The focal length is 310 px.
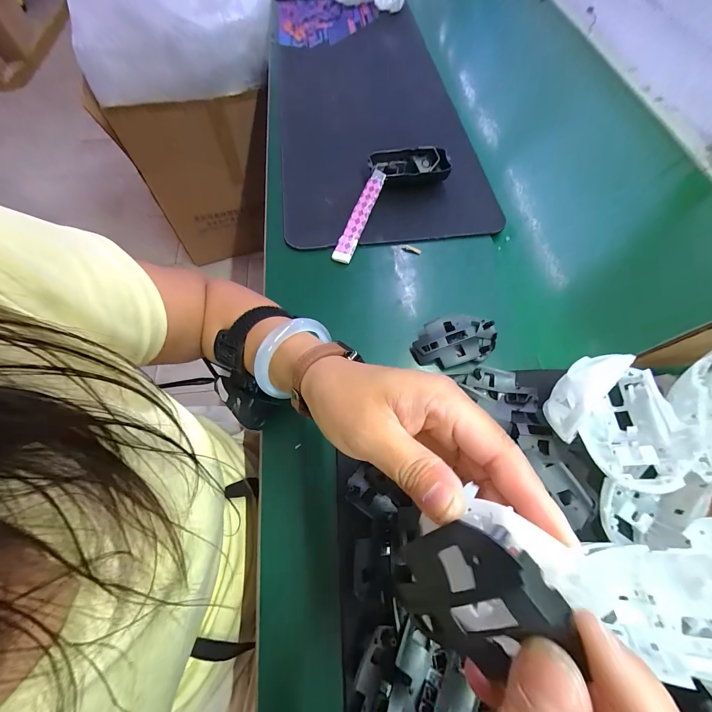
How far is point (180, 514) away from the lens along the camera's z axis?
0.188 m

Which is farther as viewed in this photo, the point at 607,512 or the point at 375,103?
the point at 375,103

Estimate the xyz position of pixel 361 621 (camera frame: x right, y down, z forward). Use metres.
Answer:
(0.004, 0.196, 0.229)

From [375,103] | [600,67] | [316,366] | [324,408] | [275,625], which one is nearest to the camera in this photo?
[324,408]

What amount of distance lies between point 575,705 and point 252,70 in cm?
96.7

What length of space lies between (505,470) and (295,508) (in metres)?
0.219

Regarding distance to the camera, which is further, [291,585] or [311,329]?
[291,585]

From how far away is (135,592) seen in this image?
15.9cm

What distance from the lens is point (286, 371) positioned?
207 mm

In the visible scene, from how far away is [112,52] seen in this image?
703 millimetres

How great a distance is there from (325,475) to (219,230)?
1.215 m

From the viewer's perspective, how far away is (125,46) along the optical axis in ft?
2.231

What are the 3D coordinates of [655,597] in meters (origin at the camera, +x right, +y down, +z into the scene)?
(0.208, 0.168, 0.215)

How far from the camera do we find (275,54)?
62.0 cm

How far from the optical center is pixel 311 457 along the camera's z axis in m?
0.292

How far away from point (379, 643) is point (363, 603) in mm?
26

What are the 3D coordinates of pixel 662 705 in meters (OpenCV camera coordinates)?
(0.075, 0.085, 0.075)

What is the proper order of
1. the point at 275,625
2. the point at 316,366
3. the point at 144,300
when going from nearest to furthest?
the point at 316,366
the point at 144,300
the point at 275,625

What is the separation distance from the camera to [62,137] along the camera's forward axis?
137.5cm

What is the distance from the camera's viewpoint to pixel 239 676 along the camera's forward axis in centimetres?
32.0

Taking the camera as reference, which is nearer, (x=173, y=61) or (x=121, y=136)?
(x=173, y=61)

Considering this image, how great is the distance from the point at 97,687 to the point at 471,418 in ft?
0.706

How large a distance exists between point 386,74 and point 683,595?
96.1 centimetres
